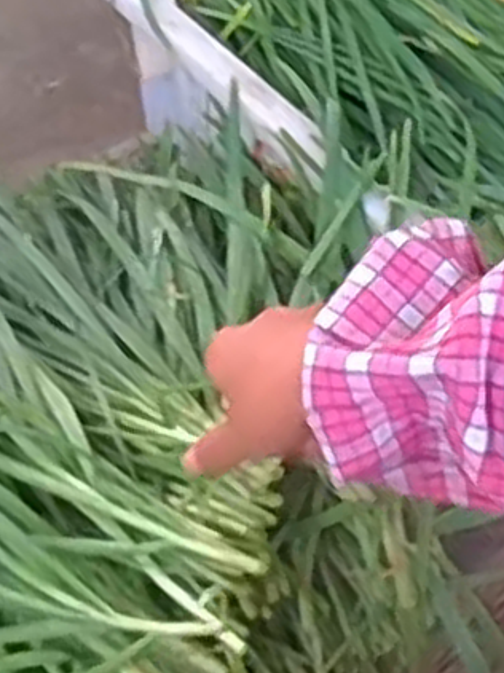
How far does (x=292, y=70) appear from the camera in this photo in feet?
2.63

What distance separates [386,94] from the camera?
772 millimetres

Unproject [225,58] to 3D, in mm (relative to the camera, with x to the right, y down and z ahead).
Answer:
(-17, -181, 731)

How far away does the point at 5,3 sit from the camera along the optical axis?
1.48m

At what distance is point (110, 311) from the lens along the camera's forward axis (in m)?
0.60

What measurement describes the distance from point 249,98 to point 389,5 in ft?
0.56

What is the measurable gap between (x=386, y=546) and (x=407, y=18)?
0.46 meters

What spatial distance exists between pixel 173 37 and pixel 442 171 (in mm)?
201

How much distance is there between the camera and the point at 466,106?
0.77 metres

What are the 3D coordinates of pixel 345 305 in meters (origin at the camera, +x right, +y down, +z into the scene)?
(0.027, -0.009, 0.333)

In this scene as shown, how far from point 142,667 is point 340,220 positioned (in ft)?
0.95

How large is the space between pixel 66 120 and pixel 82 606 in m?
0.89

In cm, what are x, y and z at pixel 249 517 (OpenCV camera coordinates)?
(-0.1, 7.1, 45.3)

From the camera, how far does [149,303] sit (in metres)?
0.59

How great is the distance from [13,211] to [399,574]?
38.9 cm

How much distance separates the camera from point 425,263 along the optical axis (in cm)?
34.1

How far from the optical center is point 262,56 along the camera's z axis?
813 millimetres

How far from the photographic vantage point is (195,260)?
621 millimetres
